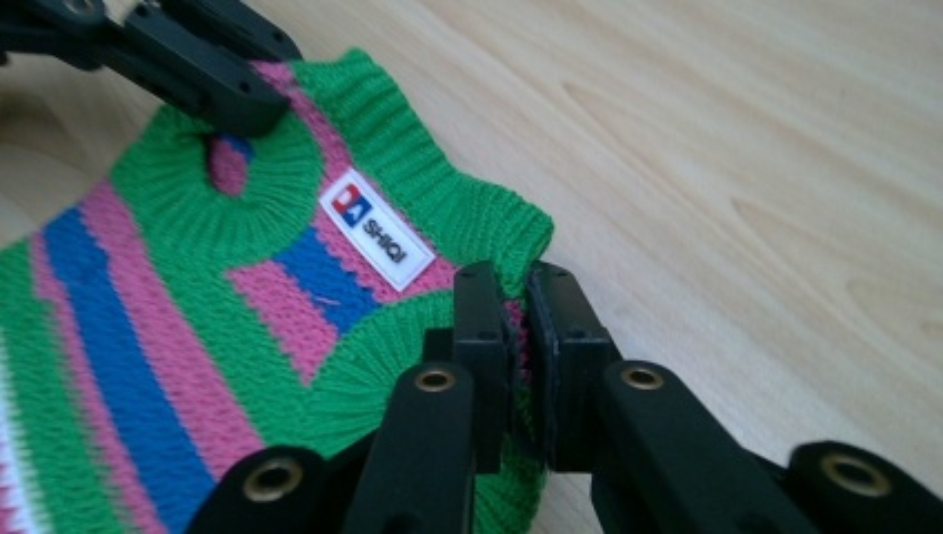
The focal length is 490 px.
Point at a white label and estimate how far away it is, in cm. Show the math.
Location: (379, 232)
Endpoints: (356, 248), (394, 212)
Size in the image = sqrt((394 - 356)^2 + (248 - 212)^2) = 52 px
Physical size ≈ 1.4 cm
Distance = focal length * physical size / size in the image = 490 * 1.4 / 52 = 13.2 cm
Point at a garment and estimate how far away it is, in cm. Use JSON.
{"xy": [210, 334], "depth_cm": 11.6}
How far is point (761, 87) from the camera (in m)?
0.171
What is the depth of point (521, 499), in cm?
8.7
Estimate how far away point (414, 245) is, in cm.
12.3
